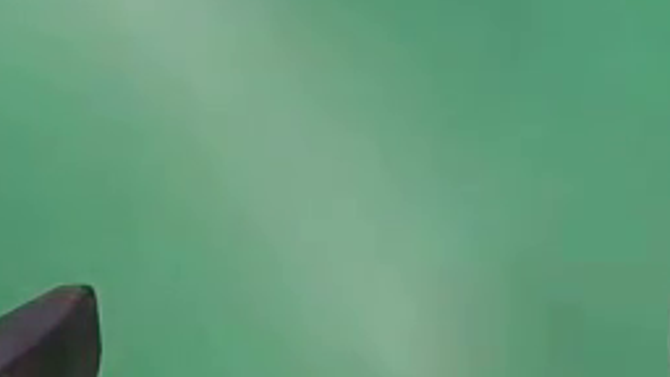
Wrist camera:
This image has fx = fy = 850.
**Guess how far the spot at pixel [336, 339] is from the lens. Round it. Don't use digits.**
Fourteen inches.

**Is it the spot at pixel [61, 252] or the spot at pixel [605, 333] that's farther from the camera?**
The spot at pixel [61, 252].

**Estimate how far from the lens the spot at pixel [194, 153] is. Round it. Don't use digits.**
Fifteen inches.

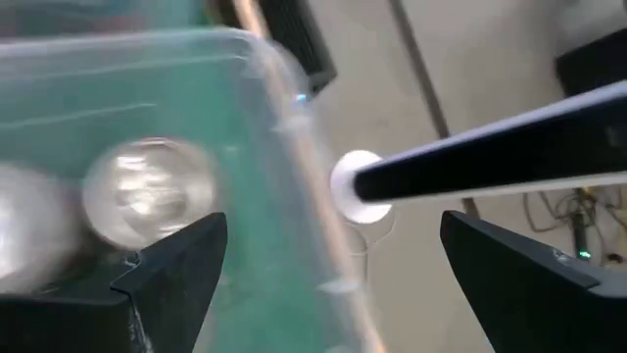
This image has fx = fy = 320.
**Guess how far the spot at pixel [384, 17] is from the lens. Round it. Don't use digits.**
Fifty-five inches.

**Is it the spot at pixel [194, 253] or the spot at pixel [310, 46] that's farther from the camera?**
The spot at pixel [310, 46].

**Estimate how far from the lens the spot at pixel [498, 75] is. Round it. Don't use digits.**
Sixty-four inches.

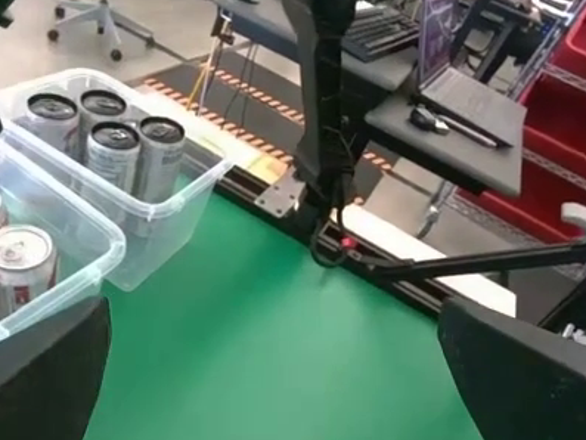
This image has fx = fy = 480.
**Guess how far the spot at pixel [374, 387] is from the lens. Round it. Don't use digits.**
Twenty-three inches.

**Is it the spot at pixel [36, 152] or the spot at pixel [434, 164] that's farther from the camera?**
The spot at pixel [434, 164].

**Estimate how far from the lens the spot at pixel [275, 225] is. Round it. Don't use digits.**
Thirty inches.

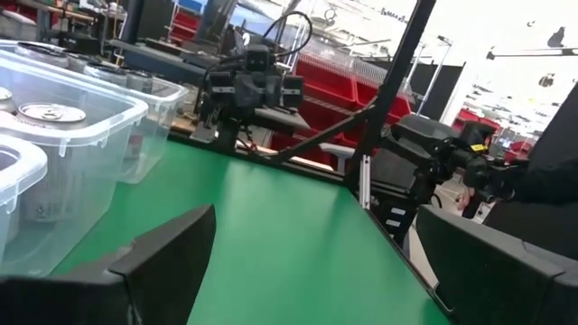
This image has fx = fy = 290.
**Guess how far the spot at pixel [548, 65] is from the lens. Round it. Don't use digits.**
One hundred sixty-one inches.

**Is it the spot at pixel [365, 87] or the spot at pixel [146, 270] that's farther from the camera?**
The spot at pixel [365, 87].

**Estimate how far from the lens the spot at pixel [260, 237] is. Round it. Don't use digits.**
Seventeen inches.

